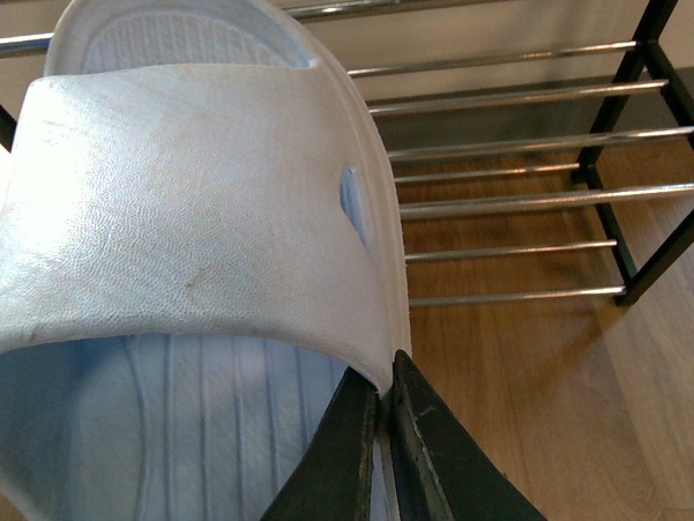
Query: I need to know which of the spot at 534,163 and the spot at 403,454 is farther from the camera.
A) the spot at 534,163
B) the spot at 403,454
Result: A)
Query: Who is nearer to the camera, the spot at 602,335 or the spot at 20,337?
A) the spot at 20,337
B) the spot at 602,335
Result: A)
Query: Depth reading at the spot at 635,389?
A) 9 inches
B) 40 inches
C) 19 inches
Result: C)
